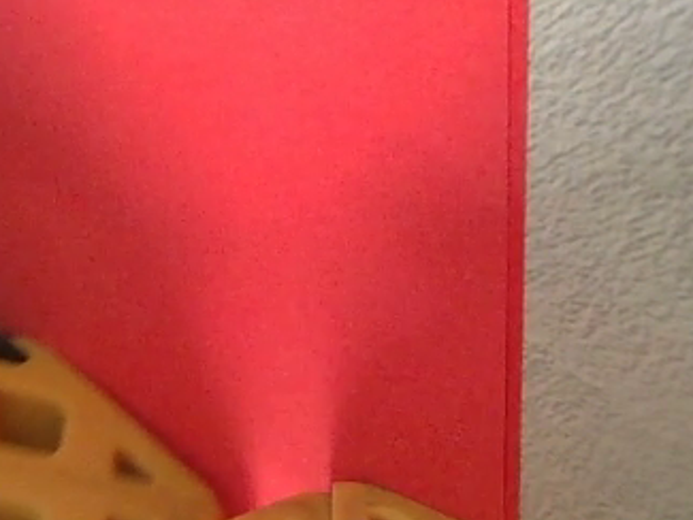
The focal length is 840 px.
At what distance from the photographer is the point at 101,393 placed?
11.6cm

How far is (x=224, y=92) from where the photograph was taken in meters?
0.080

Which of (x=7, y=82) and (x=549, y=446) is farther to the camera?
(x=7, y=82)

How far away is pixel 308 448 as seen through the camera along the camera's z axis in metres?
0.094

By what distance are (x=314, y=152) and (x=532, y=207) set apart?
0.076ft

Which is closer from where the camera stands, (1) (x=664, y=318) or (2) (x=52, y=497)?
(1) (x=664, y=318)

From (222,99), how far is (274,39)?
0.42 inches

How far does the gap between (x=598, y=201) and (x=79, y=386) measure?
82 millimetres

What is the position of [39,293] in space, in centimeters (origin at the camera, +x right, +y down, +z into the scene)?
(-4.5, 0.5, 12.2)

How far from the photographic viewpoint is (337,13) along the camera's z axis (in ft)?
0.216

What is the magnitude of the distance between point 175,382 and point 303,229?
3.8cm

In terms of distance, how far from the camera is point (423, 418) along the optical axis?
78mm

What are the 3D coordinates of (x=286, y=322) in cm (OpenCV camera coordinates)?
(-0.6, 0.6, 8.7)

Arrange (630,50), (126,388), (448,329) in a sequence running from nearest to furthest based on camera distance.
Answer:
(630,50) → (448,329) → (126,388)

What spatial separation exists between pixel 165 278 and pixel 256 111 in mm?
31

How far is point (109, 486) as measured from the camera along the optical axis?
0.100m

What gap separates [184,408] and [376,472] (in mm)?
33

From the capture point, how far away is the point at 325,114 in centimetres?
7.2

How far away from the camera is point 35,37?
98 millimetres

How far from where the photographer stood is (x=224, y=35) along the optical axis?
0.077m

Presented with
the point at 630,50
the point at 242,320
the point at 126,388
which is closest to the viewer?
the point at 630,50

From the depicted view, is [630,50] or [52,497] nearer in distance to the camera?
[630,50]

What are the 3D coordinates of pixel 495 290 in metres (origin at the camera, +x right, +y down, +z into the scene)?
(0.012, 0.002, 0.066)
